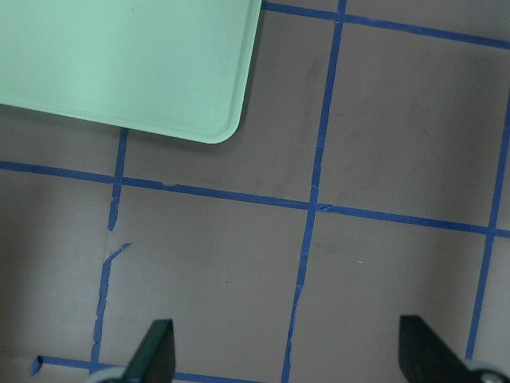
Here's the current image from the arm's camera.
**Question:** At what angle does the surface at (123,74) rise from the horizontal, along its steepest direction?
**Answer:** 0 degrees

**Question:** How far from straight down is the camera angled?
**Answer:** 3 degrees

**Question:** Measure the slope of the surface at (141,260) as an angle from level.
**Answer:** 0 degrees

